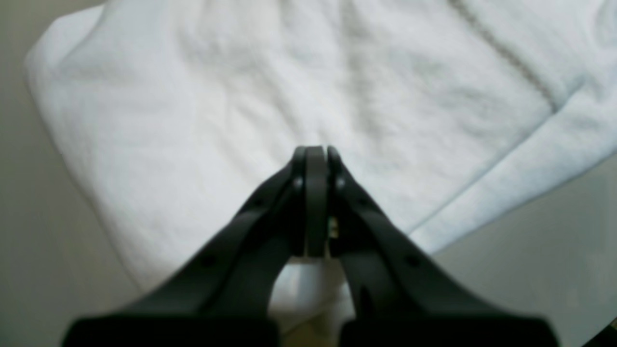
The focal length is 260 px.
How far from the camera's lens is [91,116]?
0.17 m

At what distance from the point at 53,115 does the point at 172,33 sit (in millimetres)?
102

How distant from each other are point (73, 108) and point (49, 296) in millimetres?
132

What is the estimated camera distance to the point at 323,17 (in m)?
0.14

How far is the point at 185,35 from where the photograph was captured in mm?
155

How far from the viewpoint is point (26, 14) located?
17.8cm

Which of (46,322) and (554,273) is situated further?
(46,322)

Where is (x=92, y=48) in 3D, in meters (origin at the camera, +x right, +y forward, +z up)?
(-0.142, 0.165, 0.082)

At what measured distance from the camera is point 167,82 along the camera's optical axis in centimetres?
15.9

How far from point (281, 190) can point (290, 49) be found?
91 mm

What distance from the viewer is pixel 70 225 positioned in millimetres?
174

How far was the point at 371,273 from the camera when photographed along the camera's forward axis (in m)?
0.07

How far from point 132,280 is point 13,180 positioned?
125 millimetres

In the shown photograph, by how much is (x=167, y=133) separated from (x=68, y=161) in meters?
0.08

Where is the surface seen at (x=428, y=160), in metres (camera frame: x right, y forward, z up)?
(0.060, 0.136, 0.008)

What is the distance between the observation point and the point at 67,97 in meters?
0.17

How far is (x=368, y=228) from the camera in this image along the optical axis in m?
0.07

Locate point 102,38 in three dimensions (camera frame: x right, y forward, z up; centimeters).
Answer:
(-13.4, 16.4, 8.7)
